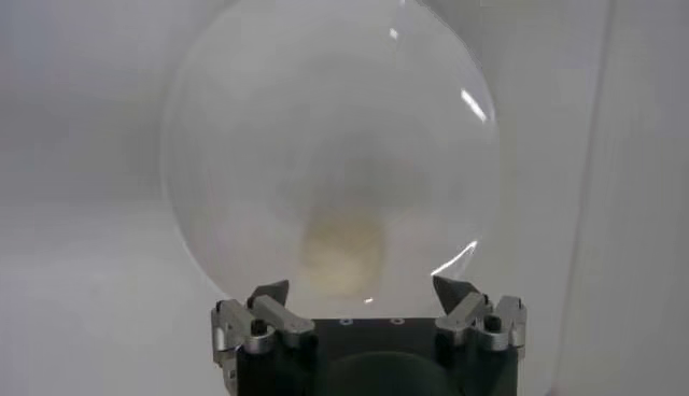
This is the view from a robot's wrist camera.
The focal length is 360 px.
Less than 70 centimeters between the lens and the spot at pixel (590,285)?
yes
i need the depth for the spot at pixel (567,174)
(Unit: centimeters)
41.9 centimeters
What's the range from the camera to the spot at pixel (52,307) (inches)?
10.9 inches
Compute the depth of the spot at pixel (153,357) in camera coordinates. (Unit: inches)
11.8 inches
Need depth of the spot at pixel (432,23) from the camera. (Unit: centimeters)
32.7 centimeters
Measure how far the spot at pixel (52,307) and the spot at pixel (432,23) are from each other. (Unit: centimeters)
40.1 centimeters
